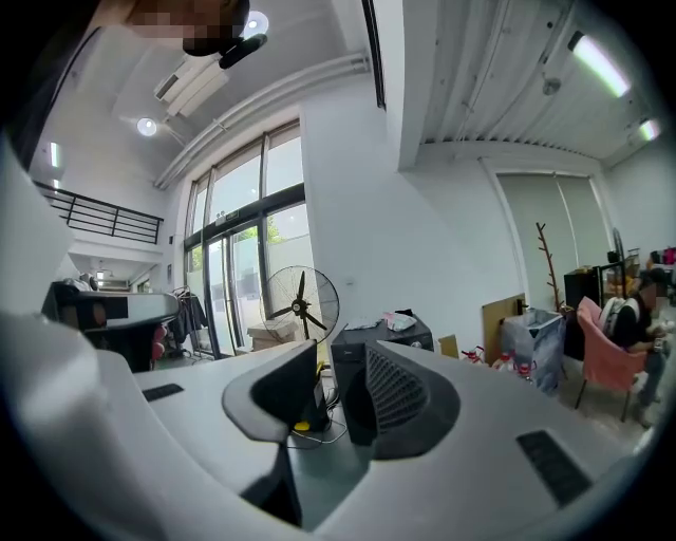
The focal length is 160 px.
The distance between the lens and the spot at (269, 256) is 0.690 meters.
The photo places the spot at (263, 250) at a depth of 0.684 meters.
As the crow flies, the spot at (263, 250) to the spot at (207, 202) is 0.675 meters.
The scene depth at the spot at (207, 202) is 0.852 meters.
